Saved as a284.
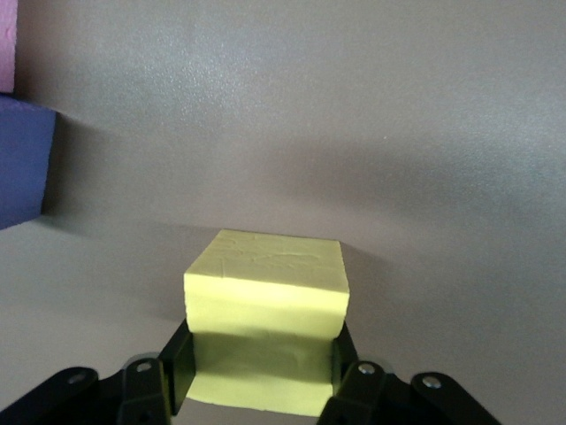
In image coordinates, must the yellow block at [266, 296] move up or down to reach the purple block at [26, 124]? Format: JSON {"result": "up"}
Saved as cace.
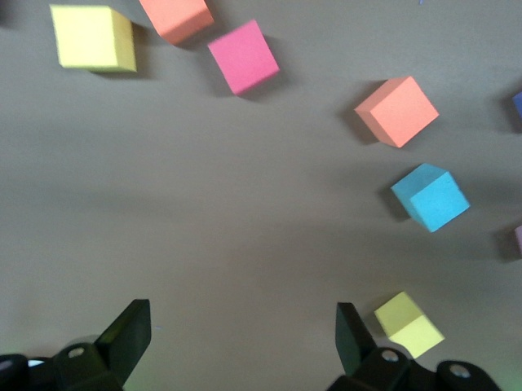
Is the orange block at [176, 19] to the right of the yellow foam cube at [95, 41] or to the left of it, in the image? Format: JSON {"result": "right"}
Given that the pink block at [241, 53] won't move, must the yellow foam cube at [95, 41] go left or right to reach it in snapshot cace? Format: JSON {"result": "right"}
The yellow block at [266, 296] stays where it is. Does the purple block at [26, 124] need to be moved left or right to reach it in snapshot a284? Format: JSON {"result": "right"}
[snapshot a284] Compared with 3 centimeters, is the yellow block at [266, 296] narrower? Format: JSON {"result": false}
